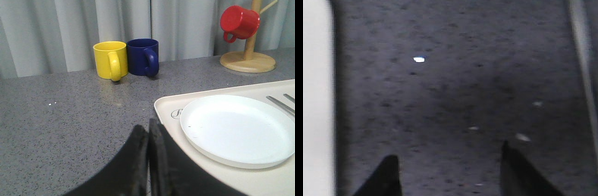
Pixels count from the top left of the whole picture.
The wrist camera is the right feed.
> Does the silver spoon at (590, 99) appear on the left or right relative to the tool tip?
right
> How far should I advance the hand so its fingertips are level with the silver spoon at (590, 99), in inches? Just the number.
4.5
